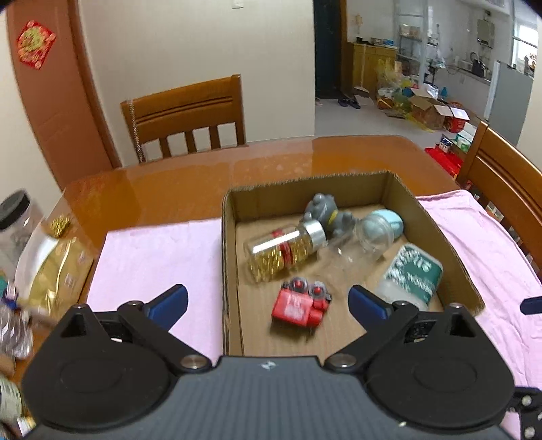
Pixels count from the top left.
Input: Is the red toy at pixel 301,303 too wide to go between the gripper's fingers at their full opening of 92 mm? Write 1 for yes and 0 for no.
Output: 0
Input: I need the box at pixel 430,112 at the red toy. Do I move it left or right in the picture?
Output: left
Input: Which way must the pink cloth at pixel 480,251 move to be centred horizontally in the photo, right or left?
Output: left
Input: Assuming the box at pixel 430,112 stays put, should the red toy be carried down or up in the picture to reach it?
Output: up
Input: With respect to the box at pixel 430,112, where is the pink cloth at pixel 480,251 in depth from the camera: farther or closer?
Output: closer
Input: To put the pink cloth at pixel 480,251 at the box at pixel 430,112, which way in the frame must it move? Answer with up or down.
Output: up
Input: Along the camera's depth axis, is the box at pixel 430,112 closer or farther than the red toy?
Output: farther
